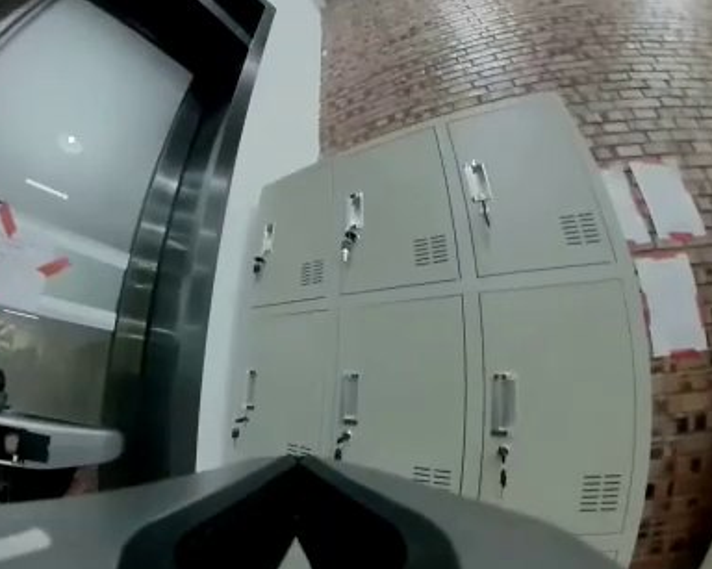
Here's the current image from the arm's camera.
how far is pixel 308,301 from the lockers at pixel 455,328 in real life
about 0.342m
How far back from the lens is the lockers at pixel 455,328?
about 0.510m
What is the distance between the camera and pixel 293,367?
about 0.626m
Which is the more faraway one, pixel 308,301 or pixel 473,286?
pixel 308,301
